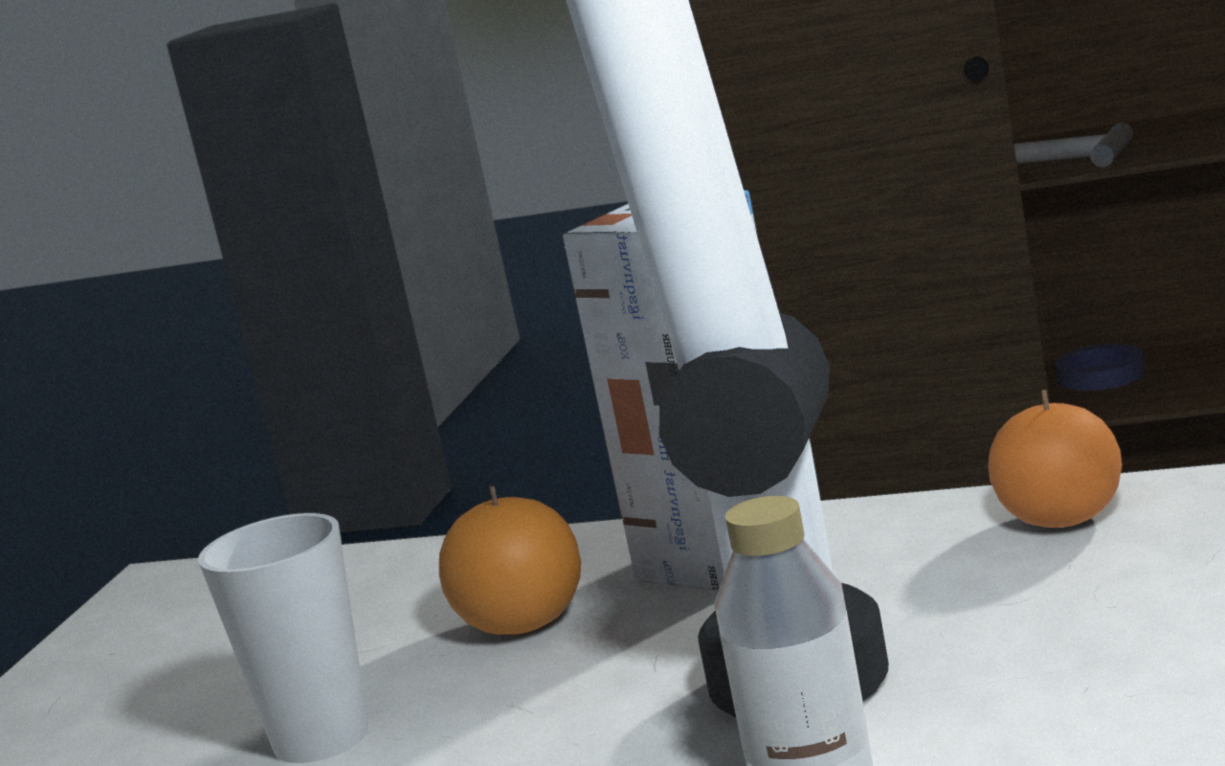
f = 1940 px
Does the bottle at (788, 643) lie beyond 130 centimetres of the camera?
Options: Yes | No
No
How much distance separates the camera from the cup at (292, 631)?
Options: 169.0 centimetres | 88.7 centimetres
88.7 centimetres
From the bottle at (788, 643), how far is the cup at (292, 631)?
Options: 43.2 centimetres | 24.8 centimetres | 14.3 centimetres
24.8 centimetres
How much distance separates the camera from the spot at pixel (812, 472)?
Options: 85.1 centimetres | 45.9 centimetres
85.1 centimetres
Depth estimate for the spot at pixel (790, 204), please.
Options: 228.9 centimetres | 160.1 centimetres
228.9 centimetres
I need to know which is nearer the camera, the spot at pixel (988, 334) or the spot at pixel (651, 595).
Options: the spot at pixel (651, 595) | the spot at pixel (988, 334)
the spot at pixel (651, 595)
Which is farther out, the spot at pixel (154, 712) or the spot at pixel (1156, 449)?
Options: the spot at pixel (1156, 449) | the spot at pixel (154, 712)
the spot at pixel (1156, 449)
